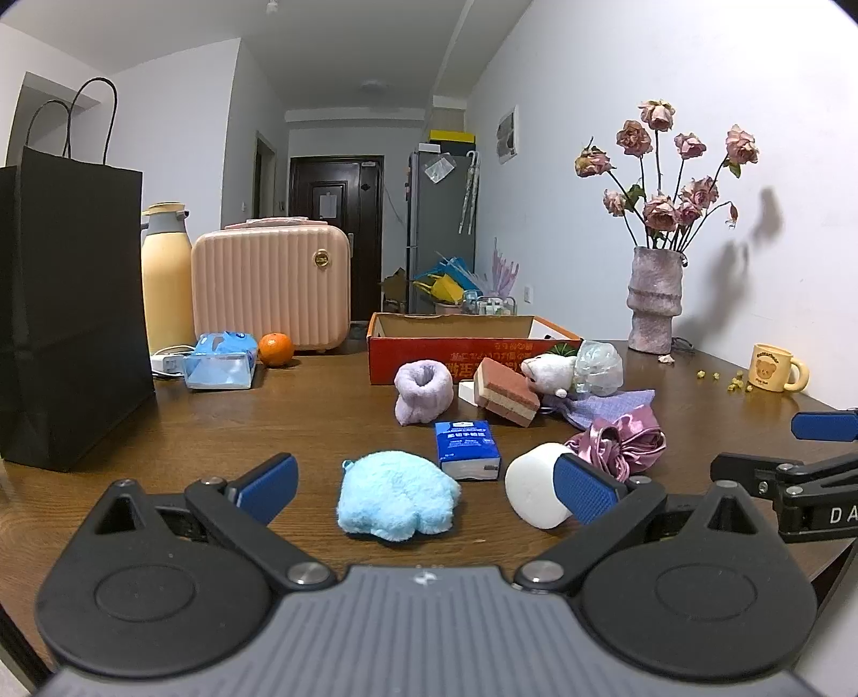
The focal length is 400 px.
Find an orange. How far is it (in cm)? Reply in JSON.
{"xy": [275, 347], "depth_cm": 63.6}
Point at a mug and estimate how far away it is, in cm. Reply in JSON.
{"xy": [767, 361], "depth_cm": 56.6}
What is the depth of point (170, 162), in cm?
230.2
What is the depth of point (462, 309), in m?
2.70
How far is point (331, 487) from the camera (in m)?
0.32
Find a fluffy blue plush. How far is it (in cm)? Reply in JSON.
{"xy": [394, 495], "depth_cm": 26.7}
